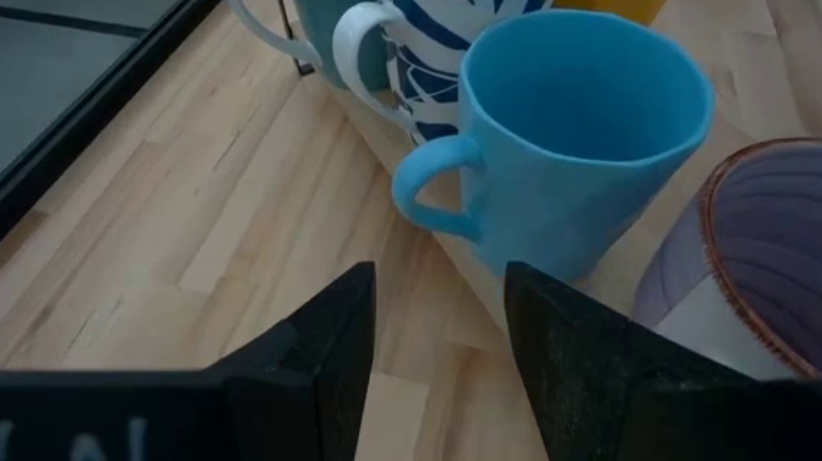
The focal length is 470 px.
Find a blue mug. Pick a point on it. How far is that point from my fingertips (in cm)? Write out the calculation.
Where the fingertips would meet: at (449, 288), depth ≈ 11.0 cm
Blue mug: at (576, 146), depth ≈ 22.0 cm
Forward = object depth − fingertip depth = 22.0 − 11.0 = 11.0 cm
Right of the fingertips ≈ 7.0 cm
Down from the fingertips ≈ -4.8 cm
Straight-line distance = √(forward² + right² + down²) = √(11.0² + 7.0² + (-4.8)²) = 13.9 cm
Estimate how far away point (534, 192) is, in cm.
15.9
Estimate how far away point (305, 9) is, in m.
0.27
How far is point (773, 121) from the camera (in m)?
0.35
